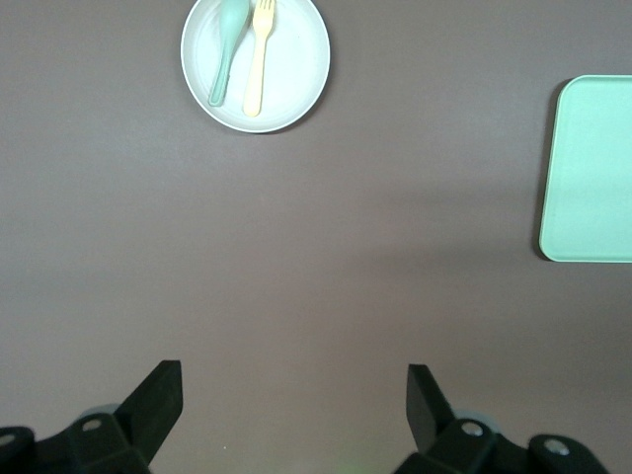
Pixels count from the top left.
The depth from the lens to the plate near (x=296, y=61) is 52.7 cm.
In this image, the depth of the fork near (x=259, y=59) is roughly 52.2 cm.
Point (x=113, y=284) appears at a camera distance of 59.1 cm.
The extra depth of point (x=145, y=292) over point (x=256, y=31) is 8.2 cm.
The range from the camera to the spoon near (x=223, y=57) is 51.9 cm.
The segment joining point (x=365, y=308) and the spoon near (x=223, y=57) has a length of 41.7 cm.
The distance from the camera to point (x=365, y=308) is 59.8 cm.
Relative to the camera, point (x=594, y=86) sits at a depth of 52.9 cm.
